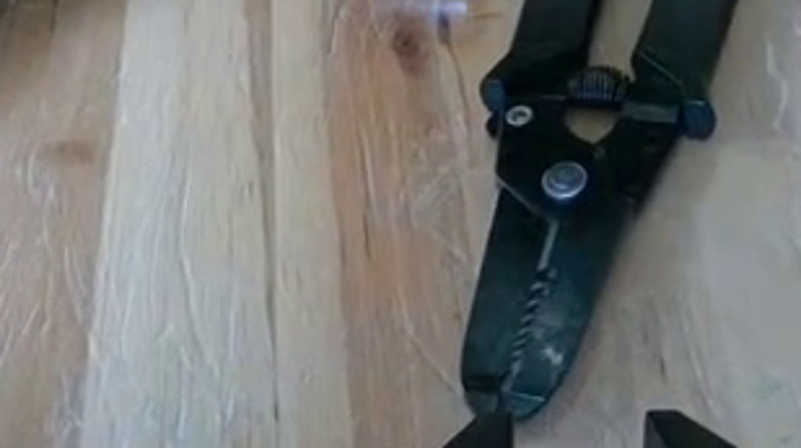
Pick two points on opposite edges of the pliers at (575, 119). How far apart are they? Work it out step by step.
Real size: about 4.4 cm
Endpoints: (485, 102), (681, 140)
Apparent size = sqrt((681 - 485)^2 + (140 - 102)^2) = 200 px
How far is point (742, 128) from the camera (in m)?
0.179
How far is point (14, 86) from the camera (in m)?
0.231
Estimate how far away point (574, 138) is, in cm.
17.6
